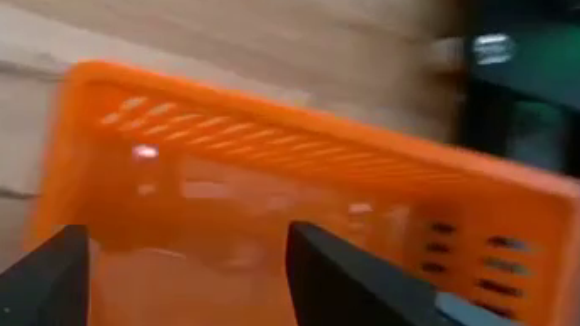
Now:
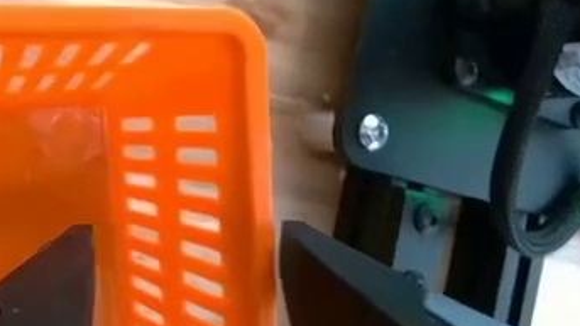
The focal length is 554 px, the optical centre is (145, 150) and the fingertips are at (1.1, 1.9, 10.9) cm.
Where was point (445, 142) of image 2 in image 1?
[559, 61]
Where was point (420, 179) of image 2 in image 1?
[535, 92]
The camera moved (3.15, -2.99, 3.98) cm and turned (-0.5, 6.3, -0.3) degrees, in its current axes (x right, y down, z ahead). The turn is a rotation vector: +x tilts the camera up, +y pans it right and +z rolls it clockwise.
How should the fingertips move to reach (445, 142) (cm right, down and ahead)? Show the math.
Match in image 1: (559, 61)
Lens distortion: small
Without the rotation = (559, 61) rotated by (0.5, -6.3, 0.3) degrees = (472, 64)
Shift in y = 64 − 142 = -78 px
Pixels from centre = 64 − 150 = -86 px
Depth = (focal length × move down − pixels from centre × move ahead) ÷ shift = (554 × (-2.99) − (-86) × 3.98) ÷ (-78) = (-1656.46 − (-342.28)) ÷ (-78) = -1314.18 ÷ (-78) = 16.8 cm
Right of the camera = (x − centre x) × depth ÷ focal length = (445 − 145) × 16.8 ÷ 554 = 9.1 cm
Down from the camera = (y − centre y) × depth ÷ focal length = (142 − 150) × 16.8 ÷ 554 = -0.2 cm
Offset = (right, down, depth) − fingertips = (9.1, -0.2, 16.8) − (1.1, 1.9, 10.9) = (8.0, -2.1, 5.9) cm
If I closed now, would that point be between the fingertips? no
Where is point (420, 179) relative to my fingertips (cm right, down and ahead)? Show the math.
Match in image 1: (535, 92)
Lens distortion: small
Without the rotation = (535, 92) rotated by (0.5, -6.3, 0.3) degrees = (451, 93)
Shift in y = 93 − 179 = -86 px
Pixels from centre = 93 − 150 = -57 px
Depth = (focal length × move down − pixels from centre × move ahead) ÷ shift = (554 × (-2.99) − (-57) × 3.98) ÷ (-86) = (-1656.46 − (-226.86)) ÷ (-86) = -1429.6 ÷ (-86) = 16.6 cm
Right of the camera = (x − centre x) × depth ÷ focal length = (420 − 145) × 16.6 ÷ 554 = 8.2 cm
Down from the camera = (y − centre y) × depth ÷ focal length = (179 − 150) × 16.6 ÷ 554 = 0.9 cm
Offset = (right, down, depth) − fingertips = (8.2, 0.9, 16.6) − (1.1, 1.9, 10.9) = (7.1, -1.0, 5.7) cm
If I closed now, would that point be between the fingertips? no
